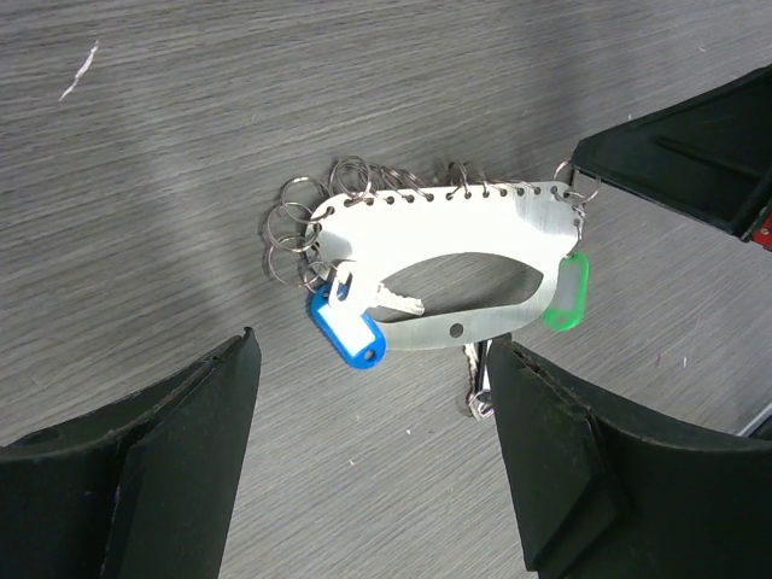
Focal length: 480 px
Imagine a barrier running down the right edge of the frame. Which would be nearer to it sideways, the green-tagged key at pixel (566,292) or the blue-tagged key at pixel (346,333)?
=> the green-tagged key
If someone at the camera is told to take the leftmost of the two, which do they pick, the green-tagged key at pixel (566,292) or the blue-tagged key at pixel (346,333)?
=> the blue-tagged key
